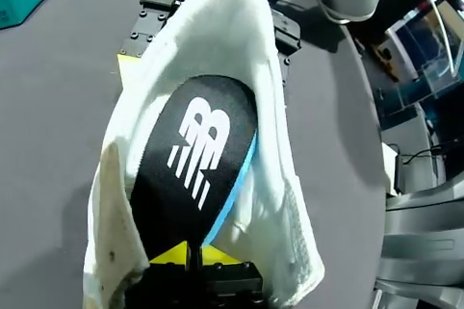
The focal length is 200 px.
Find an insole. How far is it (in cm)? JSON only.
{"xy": [201, 145], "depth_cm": 10.8}
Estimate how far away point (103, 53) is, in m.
0.167
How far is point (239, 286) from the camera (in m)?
0.079
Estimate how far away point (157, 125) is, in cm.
10.5
